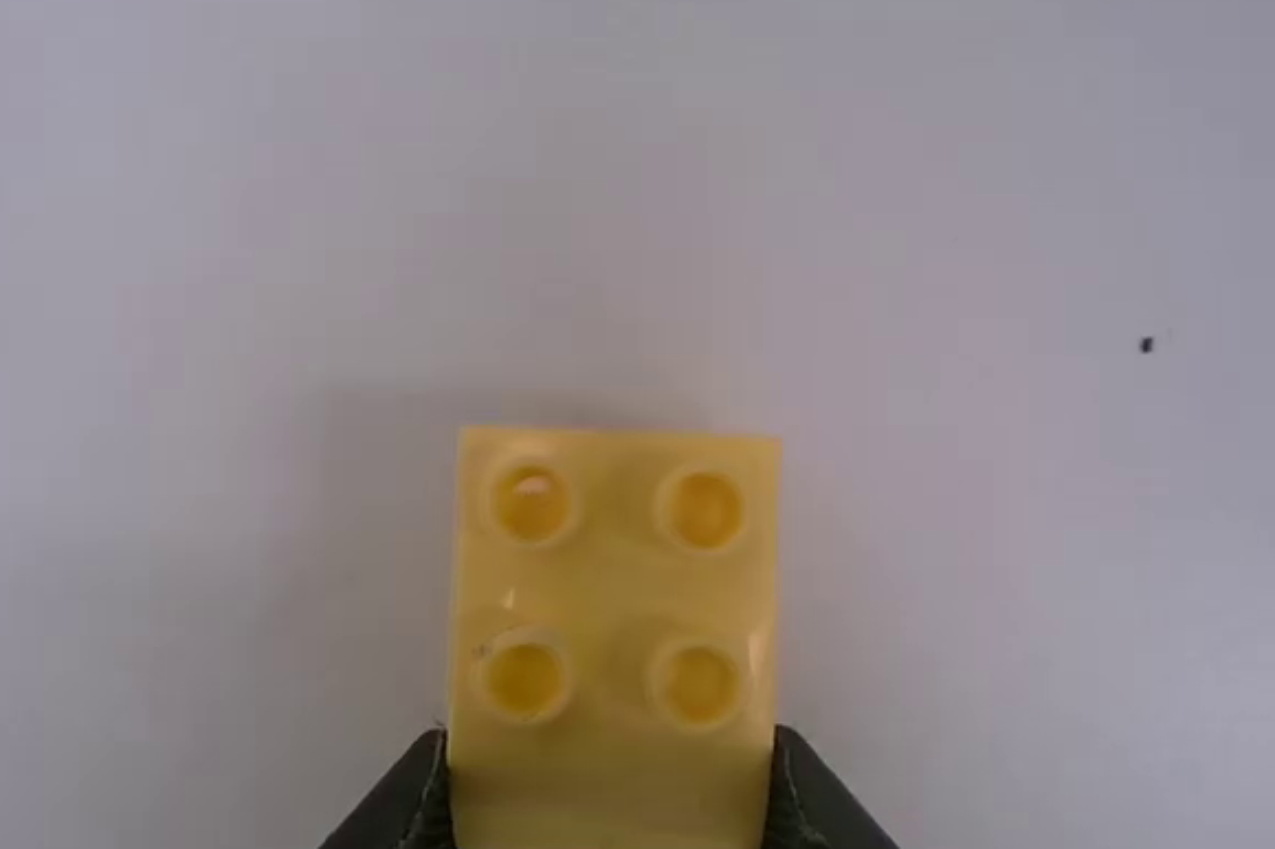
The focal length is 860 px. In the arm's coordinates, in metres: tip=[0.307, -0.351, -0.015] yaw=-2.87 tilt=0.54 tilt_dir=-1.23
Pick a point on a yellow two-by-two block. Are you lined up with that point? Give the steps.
Yellow two-by-two block: pixel (614, 647)
Spot straight below the gripper: (594, 779)
Offset right in the picture ≈ 0.002 m
Offset up in the picture ≈ 0.016 m
Picture right, in the arm's axes = (cos(yaw), sin(yaw)) = (cos(-2.87), sin(-2.87)) = (-0.963, -0.268)
Picture up, in the arm's axes = (-sin(yaw), cos(yaw)) = (0.268, -0.963)
Move = offset right × picture right + offset up × picture up = 0.002 × (-0.963, -0.268) + 0.016 × (0.268, -0.963) = (0.002, -0.016) m
Target = tip + move = (0.307, -0.351) + (0.002, -0.016) = (0.309, -0.367) m
Length of the move = √(0.002² + (-0.016)²) = 0.016 m
Lined up (within 0.02 m)? 0.016 < 0.02, so yes
